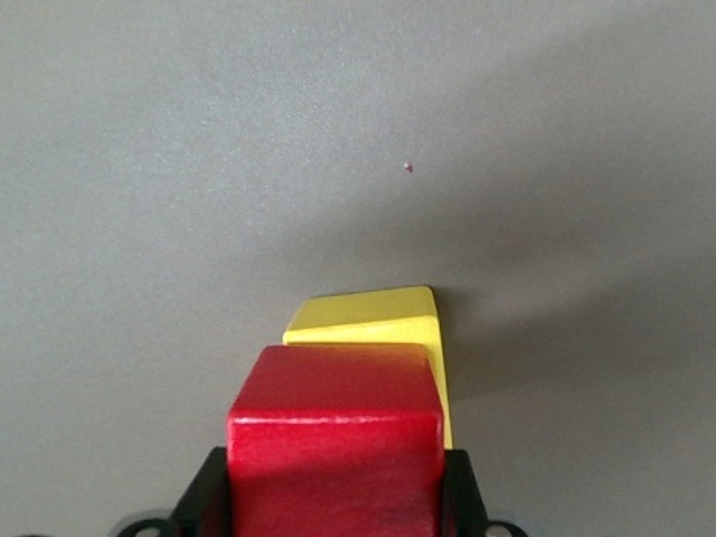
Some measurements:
Question: Give me the range from the camera to point [8, 266]. Give it in mm. Tell me briefly.
Answer: The camera is separated from point [8, 266] by 236 mm.

Question: Give me the range from the camera to the red cube at [333, 474]. Give it in mm. Tell me briefly.
Answer: The camera is separated from the red cube at [333, 474] by 140 mm.

Question: Give me the range from the camera to the yellow cube at [381, 329]. Give it in mm. Tell me briefly.
Answer: The camera is separated from the yellow cube at [381, 329] by 187 mm.

Question: Give me the range from the camera to point [713, 145]. Give it in mm. Tell me briefly.
Answer: The camera is separated from point [713, 145] by 210 mm.

Question: Give me the range from the camera to point [20, 394]. Give it in mm. Tell me briefly.
Answer: The camera is separated from point [20, 394] by 247 mm.

Question: Give me the range from the camera to point [665, 244]. Give it in mm. Tell me briefly.
Answer: The camera is separated from point [665, 244] by 218 mm.

Question: What distance separates point [174, 328] from the camera (mm)? Tell me briefly.
Answer: Point [174, 328] lies at roughly 237 mm from the camera.

